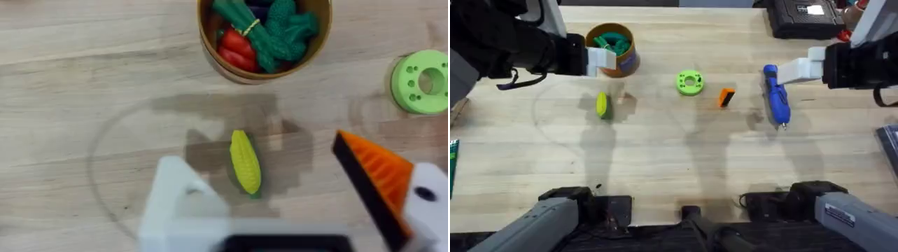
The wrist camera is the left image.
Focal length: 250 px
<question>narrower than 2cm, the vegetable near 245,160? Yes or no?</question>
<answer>no</answer>
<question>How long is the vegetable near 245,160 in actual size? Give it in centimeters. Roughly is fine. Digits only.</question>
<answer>9</answer>
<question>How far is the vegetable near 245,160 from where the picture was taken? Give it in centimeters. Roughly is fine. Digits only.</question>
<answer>33</answer>
